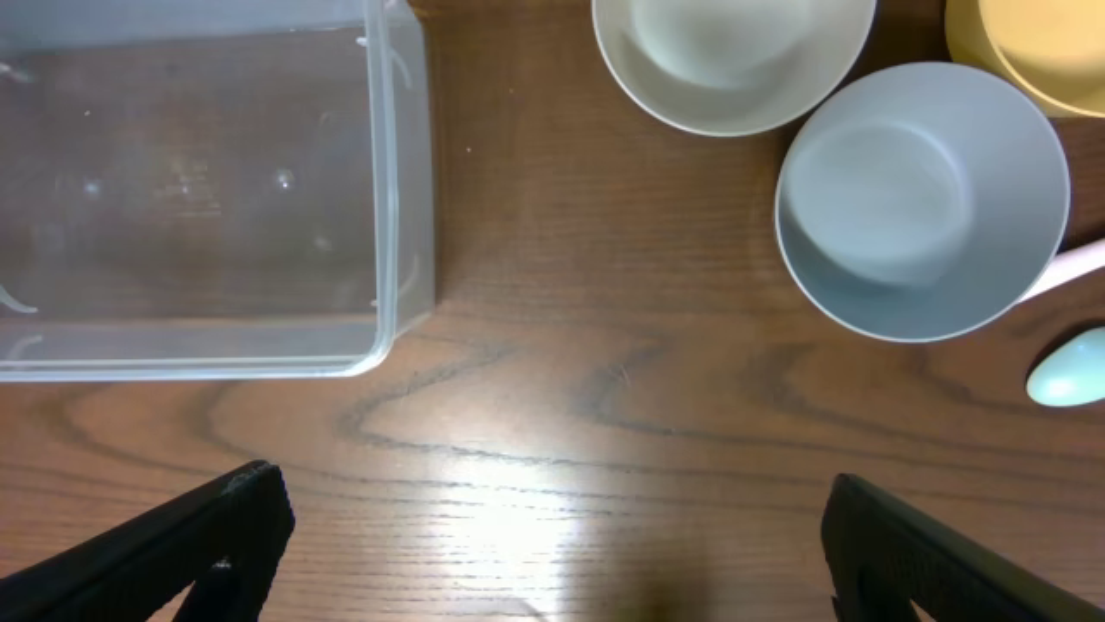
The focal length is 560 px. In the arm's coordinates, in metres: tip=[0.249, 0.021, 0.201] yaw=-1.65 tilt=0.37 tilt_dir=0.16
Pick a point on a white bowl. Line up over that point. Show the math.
White bowl: pixel (727, 66)
Spot straight below the gripper: (585, 343)
Gap right in the picture ≈ 0.071 m
Gap up in the picture ≈ 0.145 m
Picture right, in the arm's axes = (cos(yaw), sin(yaw)) = (cos(-1.65), sin(-1.65)) = (-0.079, -0.997)
Picture up, in the arm's axes = (-sin(yaw), cos(yaw)) = (0.997, -0.079)
Move = gap right × picture right + gap up × picture up = 0.071 × (-0.079, -0.997) + 0.145 × (0.997, -0.079) = (0.139, -0.082) m
Target = tip + move = (0.249, 0.021) + (0.139, -0.082) = (0.388, -0.061) m
Distance to move = √(0.139² + (-0.082)²) = 0.161 m
Lined up already (within 0.02 m)? 0.161 ≥ 0.02, so no
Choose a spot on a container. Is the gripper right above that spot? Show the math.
Container: pixel (216, 175)
Spot straight below the gripper: (585, 343)
Gap right in the picture ≈ -0.210 m
Gap up in the picture ≈ 0.094 m
Picture right, in the arm's axes = (cos(yaw), sin(yaw)) = (cos(-1.65), sin(-1.65)) = (-0.079, -0.997)
Picture up, in the arm's axes = (-sin(yaw), cos(yaw)) = (0.997, -0.079)
Move = gap right × picture right + gap up × picture up = -0.210 × (-0.079, -0.997) + 0.094 × (0.997, -0.079) = (0.110, 0.202) m
Target = tip + move = (0.249, 0.021) + (0.110, 0.202) = (0.359, 0.223) m
Distance to move = √(0.110² + 0.202²) = 0.230 m
Lined up (within 0.02 m)? 0.230 ≥ 0.02, so no
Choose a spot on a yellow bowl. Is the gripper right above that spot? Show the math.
Yellow bowl: pixel (1029, 40)
Spot straight below the gripper: (585, 343)
Gap right in the picture ≈ 0.214 m
Gap up in the picture ≈ 0.152 m
Picture right, in the arm's axes = (cos(yaw), sin(yaw)) = (cos(-1.65), sin(-1.65)) = (-0.079, -0.997)
Picture up, in the arm's axes = (-sin(yaw), cos(yaw)) = (0.997, -0.079)
Move = gap right × picture right + gap up × picture up = 0.214 × (-0.079, -0.997) + 0.152 × (0.997, -0.079) = (0.135, -0.225) m
Target = tip + move = (0.249, 0.021) + (0.135, -0.225) = (0.384, -0.204) m
Distance to move = √(0.135² + (-0.225)²) = 0.262 m
Lined up (within 0.02 m)? 0.262 ≥ 0.02, so no
